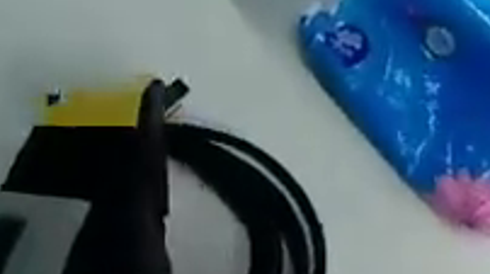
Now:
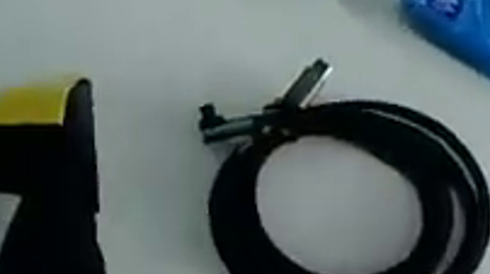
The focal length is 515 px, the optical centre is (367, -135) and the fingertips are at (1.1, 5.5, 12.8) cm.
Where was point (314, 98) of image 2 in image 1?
[168, 119]
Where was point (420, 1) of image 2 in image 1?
[319, 35]
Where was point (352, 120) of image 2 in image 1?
[203, 153]
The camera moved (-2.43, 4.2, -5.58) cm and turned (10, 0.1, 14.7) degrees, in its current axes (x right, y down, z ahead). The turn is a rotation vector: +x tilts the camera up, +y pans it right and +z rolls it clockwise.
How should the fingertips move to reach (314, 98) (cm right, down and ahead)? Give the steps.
Match in image 1: (168, 119)
Lens distortion: too large to triangulate
Depth ≈ 20.9 cm
Right of the camera ≈ -2.3 cm
Down from the camera ≈ 10.3 cm
Offset = (right, down, depth) - fingertips = (-2.3, 10.3, 20.9) - (1.1, 5.5, 12.8) = (-3.4, 4.8, 8.1) cm
Would closing now pinch that exact spot? no
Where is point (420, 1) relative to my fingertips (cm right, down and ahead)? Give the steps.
Match in image 1: (319, 35)
Lens distortion: small
With the camera's turn undone = (319, 35) rotated by (-10, -0.1, -14.7) degrees = (375, 149)
Shift in y = 149 - 1 = 148 px
Pixels from centre = 149 - (-135) = 284 px
Depth = (focal length * move down - pixels from centre * move ahead) / shift = (515 * 4.2 - 284 * (-5.58)) / 148 = (2163 - (-1584.72)) / 148 = 3747.72 / 148 = 25.3 cm
Right of the camera ≈ 2.7 cm
Down from the camera ≈ 6.9 cm
Offset = (right, down, depth) - fingertips = (2.7, 6.9, 25.3) - (1.1, 5.5, 12.8) = (1.6, 1.4, 12.5) cm
Would closing now pinch that exact spot? no
